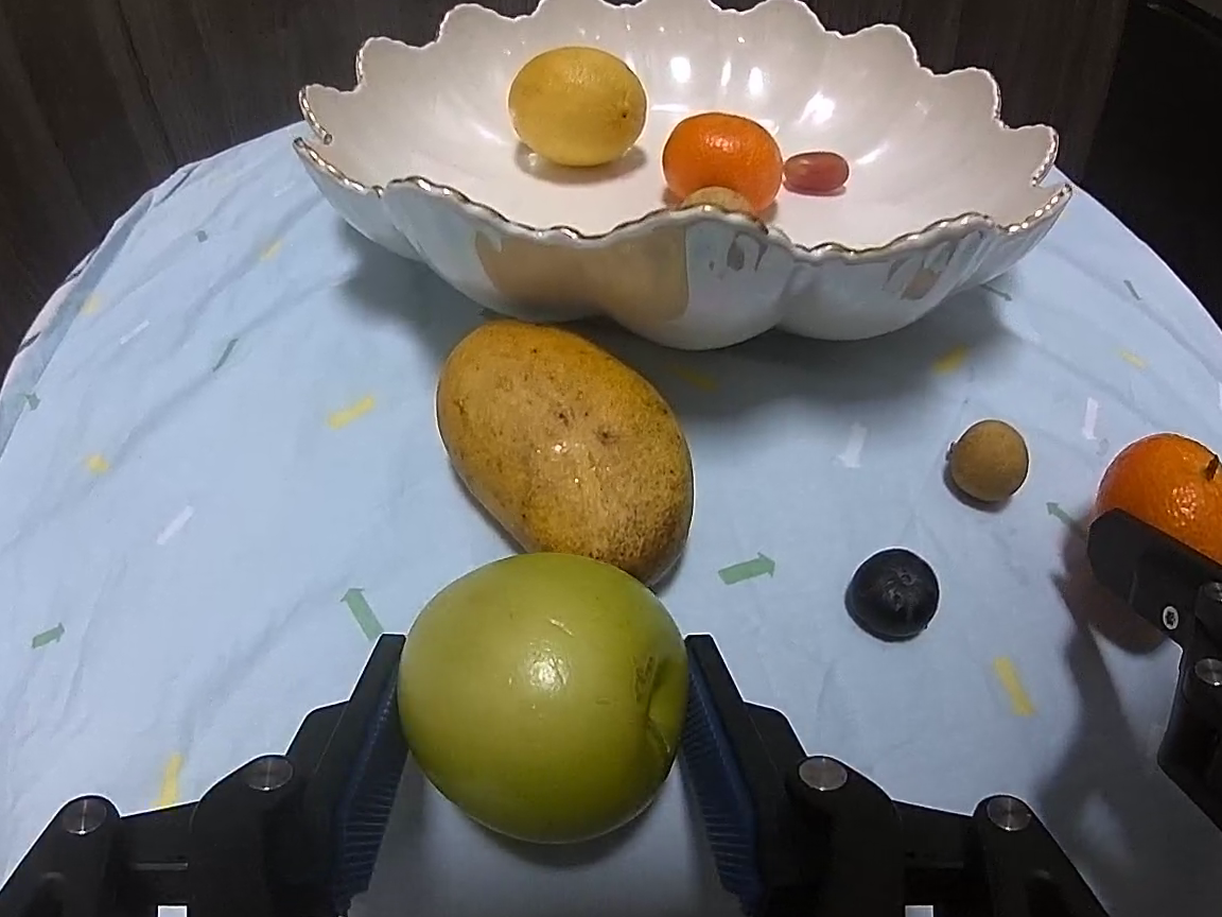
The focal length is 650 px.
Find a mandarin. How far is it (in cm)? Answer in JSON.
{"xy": [720, 161], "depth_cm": 20.2}
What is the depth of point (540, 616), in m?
0.089
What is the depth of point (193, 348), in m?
0.208
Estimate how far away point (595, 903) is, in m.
0.102
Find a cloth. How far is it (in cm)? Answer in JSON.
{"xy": [180, 529], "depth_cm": 16.1}
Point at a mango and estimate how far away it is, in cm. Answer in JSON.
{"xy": [565, 454], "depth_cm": 13.4}
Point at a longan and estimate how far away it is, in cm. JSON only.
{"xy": [988, 460], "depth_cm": 14.0}
